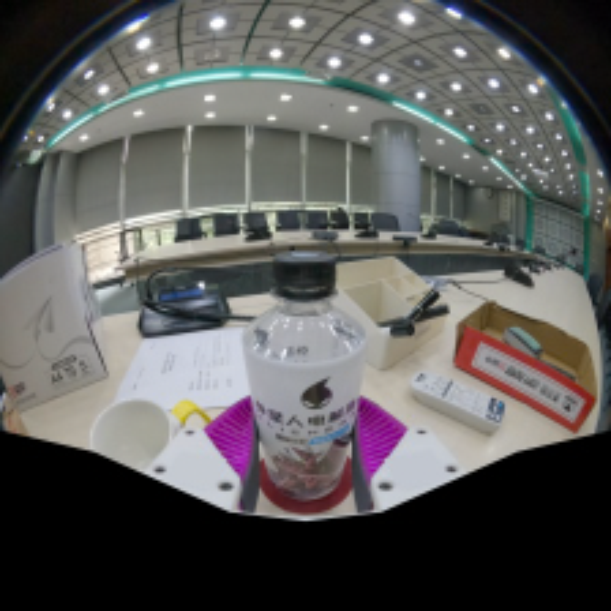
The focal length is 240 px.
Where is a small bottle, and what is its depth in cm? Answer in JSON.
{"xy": [304, 358], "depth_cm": 9.2}
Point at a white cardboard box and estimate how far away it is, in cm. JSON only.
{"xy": [372, 290], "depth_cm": 41.3}
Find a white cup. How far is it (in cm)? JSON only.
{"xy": [132, 435], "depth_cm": 13.7}
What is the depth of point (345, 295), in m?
0.36
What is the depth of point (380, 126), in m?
3.52
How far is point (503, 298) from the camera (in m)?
0.62
